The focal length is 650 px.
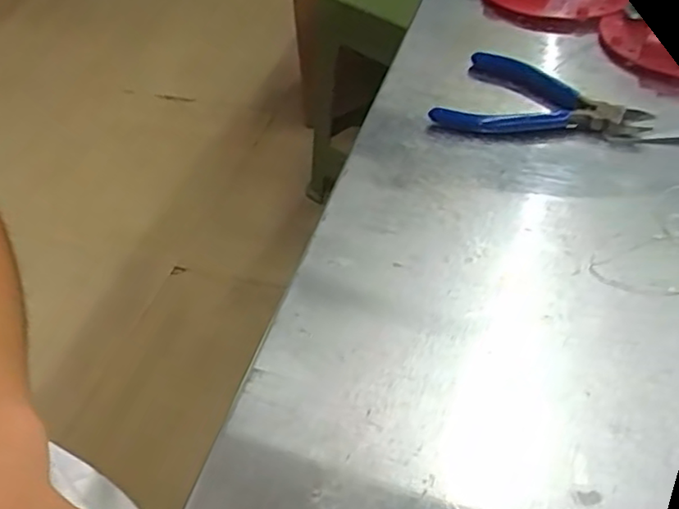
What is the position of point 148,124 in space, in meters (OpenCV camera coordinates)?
(-0.498, -0.339, 1.704)

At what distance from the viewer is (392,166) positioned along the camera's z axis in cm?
38.2

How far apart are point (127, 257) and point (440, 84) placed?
102.5 centimetres

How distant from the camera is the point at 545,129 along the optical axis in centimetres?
39.5

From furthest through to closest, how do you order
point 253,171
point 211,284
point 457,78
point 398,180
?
point 253,171, point 211,284, point 457,78, point 398,180

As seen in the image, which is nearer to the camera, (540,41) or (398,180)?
(398,180)

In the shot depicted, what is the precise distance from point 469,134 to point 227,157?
1243 millimetres

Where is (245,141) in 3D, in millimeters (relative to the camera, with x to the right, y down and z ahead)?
(-229, -275, 1592)

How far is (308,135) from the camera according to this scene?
146.9 cm

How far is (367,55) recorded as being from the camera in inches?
43.80

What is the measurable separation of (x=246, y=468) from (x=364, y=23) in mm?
739

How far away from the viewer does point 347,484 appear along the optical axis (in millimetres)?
604

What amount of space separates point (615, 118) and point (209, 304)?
993 millimetres

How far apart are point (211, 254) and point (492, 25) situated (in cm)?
89.5

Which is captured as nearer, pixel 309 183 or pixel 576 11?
pixel 576 11

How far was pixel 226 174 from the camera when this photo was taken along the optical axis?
153.3 cm

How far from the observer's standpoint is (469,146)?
15.45 inches

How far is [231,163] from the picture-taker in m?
1.547

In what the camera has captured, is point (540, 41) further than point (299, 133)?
No

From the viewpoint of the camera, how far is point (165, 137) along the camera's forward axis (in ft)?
5.561

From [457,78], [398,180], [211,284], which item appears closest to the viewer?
[398,180]

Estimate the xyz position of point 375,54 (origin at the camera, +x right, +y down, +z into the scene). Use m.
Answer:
(0.060, -0.339, 1.106)

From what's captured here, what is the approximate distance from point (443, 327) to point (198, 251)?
88.1cm
